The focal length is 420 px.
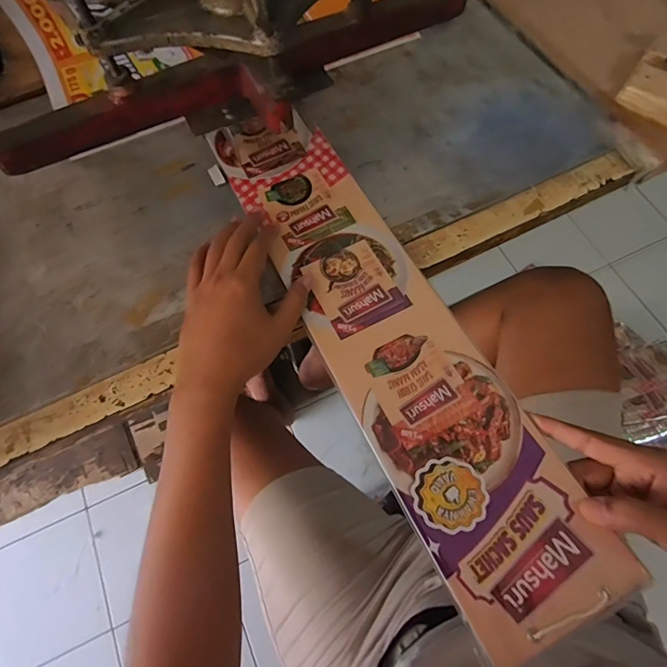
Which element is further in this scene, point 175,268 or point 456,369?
point 175,268

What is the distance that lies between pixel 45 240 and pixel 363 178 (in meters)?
0.353

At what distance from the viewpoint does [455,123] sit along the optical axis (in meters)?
0.497

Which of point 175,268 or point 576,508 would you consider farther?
point 175,268

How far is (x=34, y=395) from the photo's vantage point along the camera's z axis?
1.229 ft

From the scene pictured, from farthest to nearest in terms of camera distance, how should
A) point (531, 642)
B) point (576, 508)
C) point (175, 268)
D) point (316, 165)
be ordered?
point (316, 165)
point (175, 268)
point (576, 508)
point (531, 642)

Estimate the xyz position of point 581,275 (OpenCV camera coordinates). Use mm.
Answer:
(366, -88, 631)

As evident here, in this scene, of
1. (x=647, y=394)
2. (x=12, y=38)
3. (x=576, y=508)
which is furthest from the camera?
(x=647, y=394)

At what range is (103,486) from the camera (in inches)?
47.06

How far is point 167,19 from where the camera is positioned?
31.5 centimetres

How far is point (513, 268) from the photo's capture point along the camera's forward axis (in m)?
1.486

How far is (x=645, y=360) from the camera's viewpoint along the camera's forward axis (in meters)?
1.251

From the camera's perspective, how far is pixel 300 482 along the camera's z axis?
0.579 m

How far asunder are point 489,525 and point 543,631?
0.220ft

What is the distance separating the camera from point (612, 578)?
1.012 feet

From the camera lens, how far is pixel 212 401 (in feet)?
1.104

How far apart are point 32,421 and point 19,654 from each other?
1.244 meters

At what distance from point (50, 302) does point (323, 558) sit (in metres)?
0.428

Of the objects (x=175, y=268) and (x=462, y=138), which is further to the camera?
(x=462, y=138)

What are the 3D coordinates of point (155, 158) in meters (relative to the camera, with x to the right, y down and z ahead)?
(-0.208, -0.204, 0.464)

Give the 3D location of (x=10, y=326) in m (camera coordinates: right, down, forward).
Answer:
(-0.317, -0.007, 0.393)

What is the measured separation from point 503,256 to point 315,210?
1222 millimetres
